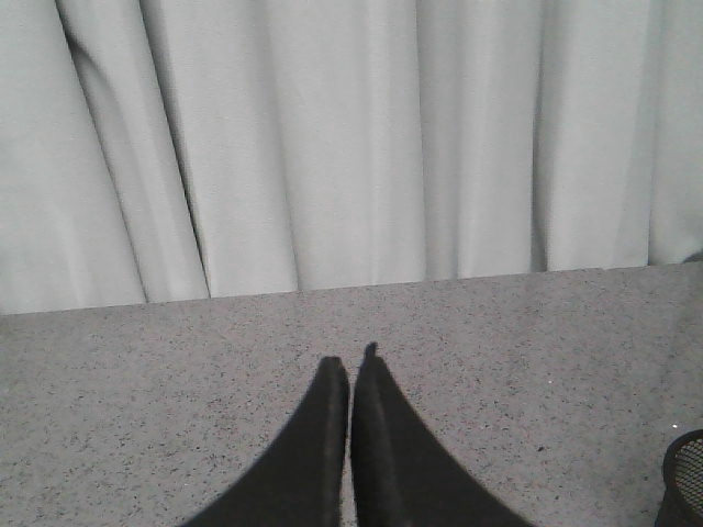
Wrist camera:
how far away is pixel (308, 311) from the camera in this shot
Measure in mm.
608 millimeters
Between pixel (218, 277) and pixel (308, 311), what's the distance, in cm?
11.3 centimeters
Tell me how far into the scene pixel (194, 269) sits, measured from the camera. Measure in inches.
24.3 inches
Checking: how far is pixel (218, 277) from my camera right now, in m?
0.625 meters
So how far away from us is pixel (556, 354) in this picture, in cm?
52.8 centimeters
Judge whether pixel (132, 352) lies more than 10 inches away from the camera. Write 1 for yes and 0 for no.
1
